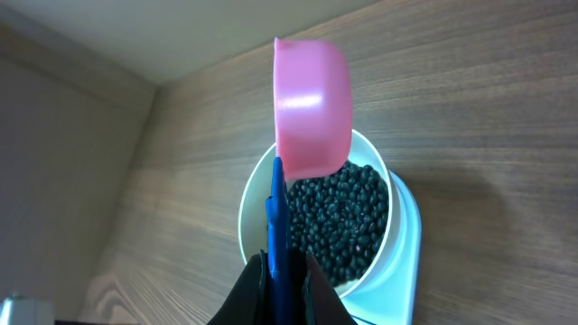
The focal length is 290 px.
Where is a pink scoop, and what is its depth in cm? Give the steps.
Position in the image: (312, 85)
Endpoints: (313, 41), (313, 177)
Size in the image = 177 − 41 = 136 px
Physical size ≈ 6.1 cm
Depth = focal length × physical size ÷ size in the image = 290 × 6.1 ÷ 136 = 13.0 cm
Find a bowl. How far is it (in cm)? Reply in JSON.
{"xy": [251, 215], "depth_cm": 32.3}
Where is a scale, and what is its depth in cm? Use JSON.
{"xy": [380, 306], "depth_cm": 27.0}
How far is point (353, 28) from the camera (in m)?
0.439
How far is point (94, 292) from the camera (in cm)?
75.2
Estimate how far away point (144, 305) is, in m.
0.577
